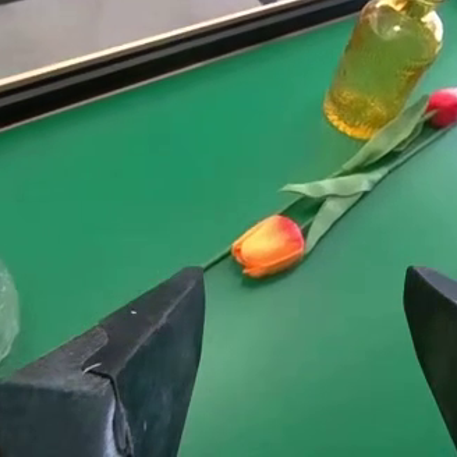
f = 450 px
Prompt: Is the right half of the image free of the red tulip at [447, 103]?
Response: no

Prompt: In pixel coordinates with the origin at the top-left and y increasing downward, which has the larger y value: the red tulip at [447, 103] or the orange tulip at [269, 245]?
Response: the orange tulip

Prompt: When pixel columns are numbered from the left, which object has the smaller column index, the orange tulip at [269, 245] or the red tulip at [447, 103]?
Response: the orange tulip

